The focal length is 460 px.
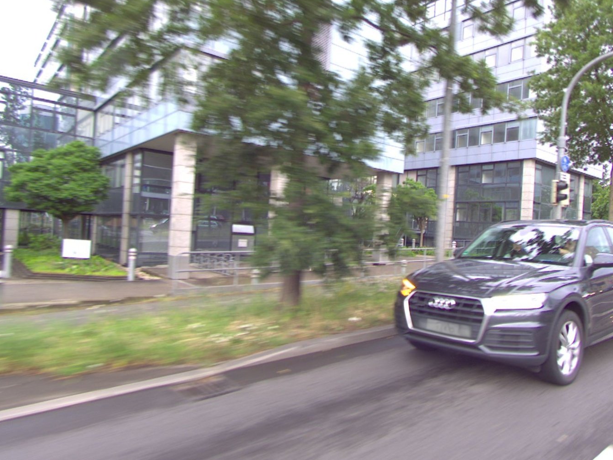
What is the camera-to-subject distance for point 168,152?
24863 millimetres

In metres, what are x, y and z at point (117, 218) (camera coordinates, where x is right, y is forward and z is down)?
(-11.14, 27.15, -0.64)

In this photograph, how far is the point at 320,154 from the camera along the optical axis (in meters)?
6.69

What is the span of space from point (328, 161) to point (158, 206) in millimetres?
19507

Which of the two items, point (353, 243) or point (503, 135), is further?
point (503, 135)

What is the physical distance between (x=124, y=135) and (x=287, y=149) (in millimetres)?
21173

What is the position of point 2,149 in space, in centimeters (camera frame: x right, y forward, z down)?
(-1837, 2793, -466)

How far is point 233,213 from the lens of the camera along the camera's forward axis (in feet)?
26.4

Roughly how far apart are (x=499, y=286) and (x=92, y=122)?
31939mm

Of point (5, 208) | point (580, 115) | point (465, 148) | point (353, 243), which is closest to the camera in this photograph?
point (353, 243)

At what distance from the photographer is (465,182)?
150 ft

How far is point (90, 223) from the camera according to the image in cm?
3334

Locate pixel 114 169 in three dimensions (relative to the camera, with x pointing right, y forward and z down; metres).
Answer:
(-11.80, 28.25, -3.56)

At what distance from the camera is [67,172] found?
83.4 feet

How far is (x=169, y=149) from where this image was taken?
967 inches

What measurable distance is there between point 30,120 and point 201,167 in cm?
2668

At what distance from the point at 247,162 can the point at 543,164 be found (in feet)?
125

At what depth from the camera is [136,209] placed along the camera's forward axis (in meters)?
24.2

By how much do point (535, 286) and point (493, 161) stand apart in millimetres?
39314

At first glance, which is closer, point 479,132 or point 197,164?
point 197,164

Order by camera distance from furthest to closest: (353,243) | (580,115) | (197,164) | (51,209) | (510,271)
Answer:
(51,209) → (580,115) → (197,164) → (353,243) → (510,271)

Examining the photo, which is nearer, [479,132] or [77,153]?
[77,153]

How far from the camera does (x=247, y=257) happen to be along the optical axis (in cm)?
581
